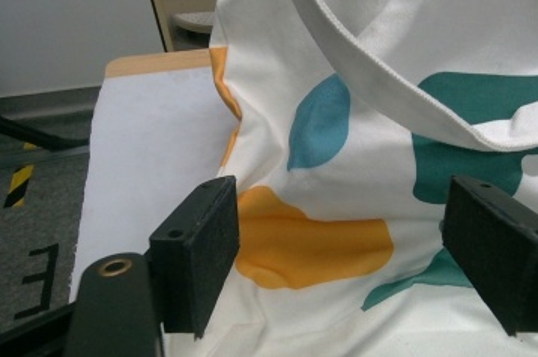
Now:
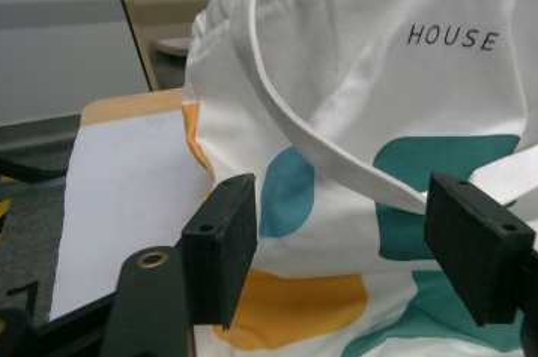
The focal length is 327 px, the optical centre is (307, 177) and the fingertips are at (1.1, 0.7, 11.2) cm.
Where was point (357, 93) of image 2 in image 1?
[401, 15]
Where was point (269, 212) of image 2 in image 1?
[302, 141]
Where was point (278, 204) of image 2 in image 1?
[311, 134]
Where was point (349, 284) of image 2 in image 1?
[375, 232]
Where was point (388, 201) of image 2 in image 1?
[430, 133]
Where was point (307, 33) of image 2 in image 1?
out of view
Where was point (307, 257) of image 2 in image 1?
[338, 189]
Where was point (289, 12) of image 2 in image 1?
out of view
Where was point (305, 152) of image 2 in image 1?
[347, 74]
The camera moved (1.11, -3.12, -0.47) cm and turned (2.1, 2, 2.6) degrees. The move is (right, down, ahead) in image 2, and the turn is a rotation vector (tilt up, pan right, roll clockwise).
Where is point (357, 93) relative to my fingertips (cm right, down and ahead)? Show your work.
Same point in image 1: (401, 15)
Lens distortion: small
Corrected for the turn = (401, 15) rotated by (-2.1, -2, -2.6) degrees = (380, 27)
Parallax in y = 27 - 93 = -66 px
Pixels from centre = 27 - 177 = -150 px
Depth = (focal length * move down - pixels from centre * move ahead) / parallax = (327 * (-3.12) - (-150) * (-0.47)) / (-66) = (-1020.24 - 70.5) / (-66) = -1090.74 / (-66) = 16.5 cm
Right of the camera = (x - centre x) * depth / focal length = (357 - 307) * 16.5 / 327 = 2.5 cm
Down from the camera = (y - centre y) * depth / focal length = (93 - 177) * 16.5 / 327 = -4.2 cm
Offset = (right, down, depth) - fingertips = (2.5, -4.2, 16.5) - (1.1, 0.7, 11.2) = (1.4, -4.9, 5.3) cm
Would the fingertips close on that exact spot? no
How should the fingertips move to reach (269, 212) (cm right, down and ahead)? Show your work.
Same point in image 1: (302, 141)
Lens distortion: small
Corrected for the turn = (302, 141) rotated by (-2.1, -2, -2.6) degrees = (289, 154)
Parallax in y = 154 - 212 = -58 px
Pixels from centre = 154 - 177 = -23 px
Depth = (focal length * move down - pixels from centre * move ahead) / parallax = (327 * (-3.12) - (-23) * (-0.47)) / (-58) = (-1020.24 - 10.81) / (-58) = -1031.05 / (-58) = 17.8 cm
Right of the camera = (x - centre x) * depth / focal length = (269 - 307) * 17.8 / 327 = -2.1 cm
Down from the camera = (y - centre y) * depth / focal length = (212 - 177) * 17.8 / 327 = 1.9 cm
Offset = (right, down, depth) - fingertips = (-2.1, 1.9, 17.8) - (1.1, 0.7, 11.2) = (-3.2, 1.2, 6.6) cm
Would the fingertips close on that exact spot? no
